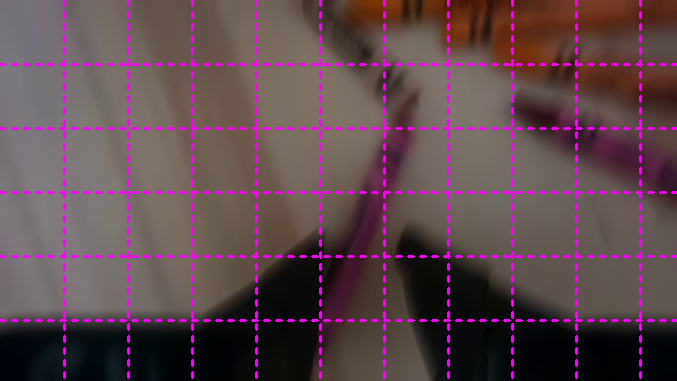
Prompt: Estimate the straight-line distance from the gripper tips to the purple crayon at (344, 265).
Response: approx 1.2cm

